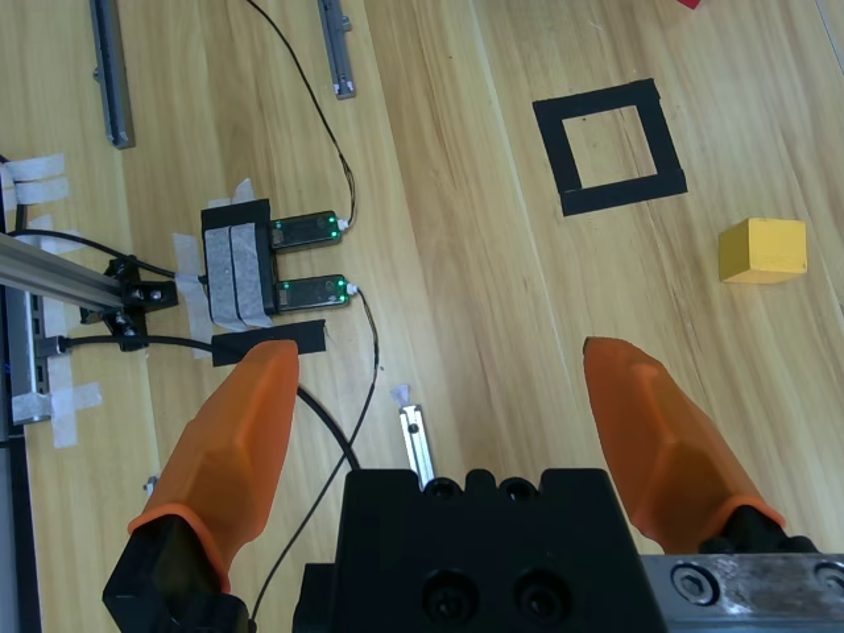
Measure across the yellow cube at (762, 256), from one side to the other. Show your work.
True span ≈ 4.7 cm
Edge pixels: (762, 219), (762, 282)
Span in pixels = 282 − 219 = 63 px
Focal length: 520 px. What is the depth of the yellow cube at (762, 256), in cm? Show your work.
Distance from the camera = focal length × true span ÷ span in pixels = 520 × 4.7 ÷ 63 = 38.8 cm
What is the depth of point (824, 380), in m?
0.385
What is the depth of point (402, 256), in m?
0.407
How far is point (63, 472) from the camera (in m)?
0.388
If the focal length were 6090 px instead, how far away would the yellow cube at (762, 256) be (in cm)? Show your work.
Distance from the camera = focal length × true span ÷ span in pixels = 6090 × 4.7 ÷ 63 = 454.3 cm
